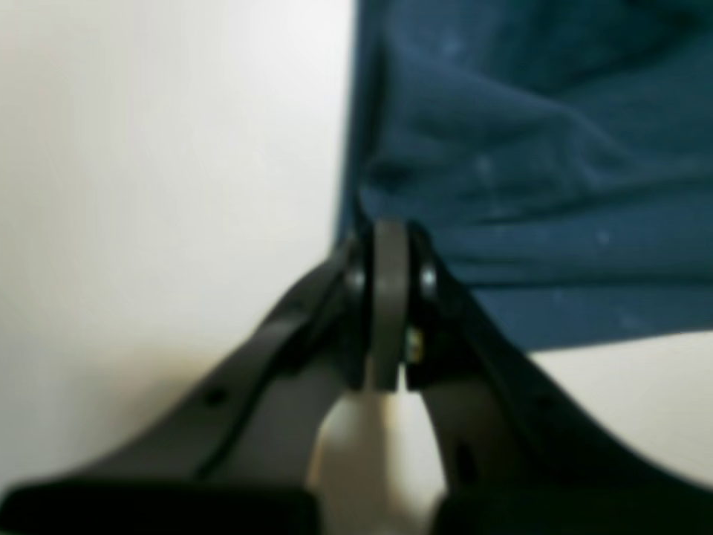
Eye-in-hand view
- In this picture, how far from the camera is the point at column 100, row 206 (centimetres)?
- Approximately 12 centimetres.
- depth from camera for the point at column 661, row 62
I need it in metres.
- Approximately 0.13 metres.
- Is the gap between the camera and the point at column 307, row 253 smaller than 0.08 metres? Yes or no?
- No.
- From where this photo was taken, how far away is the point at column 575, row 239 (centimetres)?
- Approximately 13 centimetres.
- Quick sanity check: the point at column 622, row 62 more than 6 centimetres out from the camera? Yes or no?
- Yes.
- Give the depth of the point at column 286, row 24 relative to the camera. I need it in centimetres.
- Approximately 11 centimetres.
